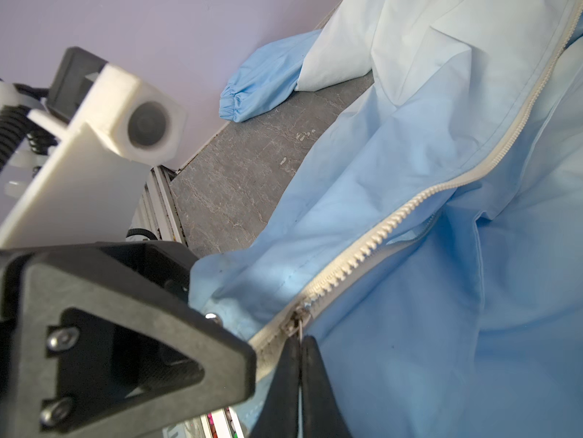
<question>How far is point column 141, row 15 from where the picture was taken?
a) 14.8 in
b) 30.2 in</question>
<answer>a</answer>
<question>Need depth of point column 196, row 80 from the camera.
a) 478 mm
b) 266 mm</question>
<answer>a</answer>
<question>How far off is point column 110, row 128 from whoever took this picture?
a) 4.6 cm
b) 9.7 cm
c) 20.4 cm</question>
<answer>b</answer>
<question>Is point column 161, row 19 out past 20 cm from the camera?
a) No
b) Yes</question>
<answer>b</answer>
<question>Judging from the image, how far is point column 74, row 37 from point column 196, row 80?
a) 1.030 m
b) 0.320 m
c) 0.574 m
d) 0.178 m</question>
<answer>d</answer>
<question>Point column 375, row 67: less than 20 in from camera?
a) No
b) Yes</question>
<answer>b</answer>
